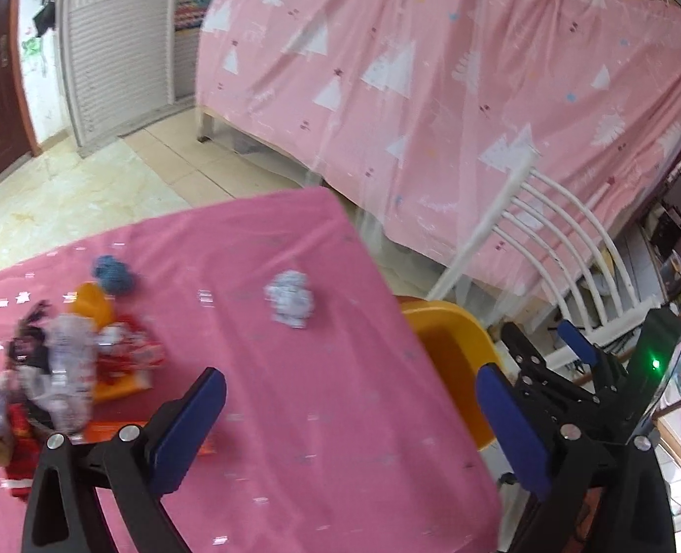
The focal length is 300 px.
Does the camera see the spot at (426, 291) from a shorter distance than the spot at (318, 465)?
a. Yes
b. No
b. No
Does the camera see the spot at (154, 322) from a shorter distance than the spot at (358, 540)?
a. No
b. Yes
a. No
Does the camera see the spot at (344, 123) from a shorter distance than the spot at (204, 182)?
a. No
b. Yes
b. Yes
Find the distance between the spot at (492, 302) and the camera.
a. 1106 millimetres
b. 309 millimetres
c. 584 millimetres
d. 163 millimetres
a. 1106 millimetres
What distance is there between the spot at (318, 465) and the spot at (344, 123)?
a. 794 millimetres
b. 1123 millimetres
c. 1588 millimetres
b. 1123 millimetres
